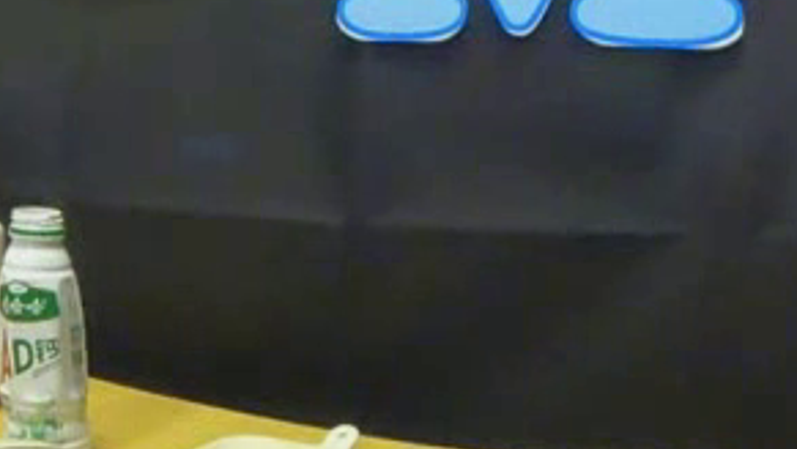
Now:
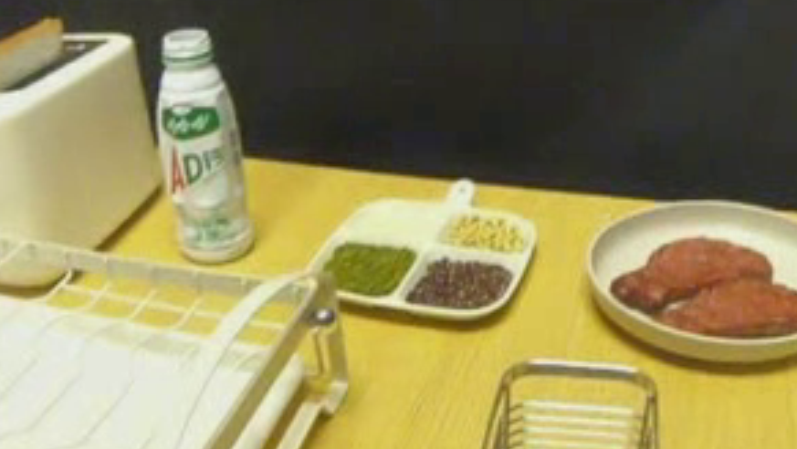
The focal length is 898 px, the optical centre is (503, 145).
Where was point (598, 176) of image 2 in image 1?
[513, 439]
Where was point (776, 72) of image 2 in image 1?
[723, 319]
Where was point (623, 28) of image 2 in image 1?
[547, 268]
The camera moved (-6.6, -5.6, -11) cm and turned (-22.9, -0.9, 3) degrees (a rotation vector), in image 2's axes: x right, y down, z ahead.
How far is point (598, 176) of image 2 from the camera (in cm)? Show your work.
Same point in image 1: (513, 439)
Lens distortion: too large to triangulate
Depth by eye: about 90.2 cm
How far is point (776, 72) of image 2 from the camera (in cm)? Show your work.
Same point in image 1: (723, 319)
Lens distortion: too large to triangulate
Depth by eye: about 83.3 cm
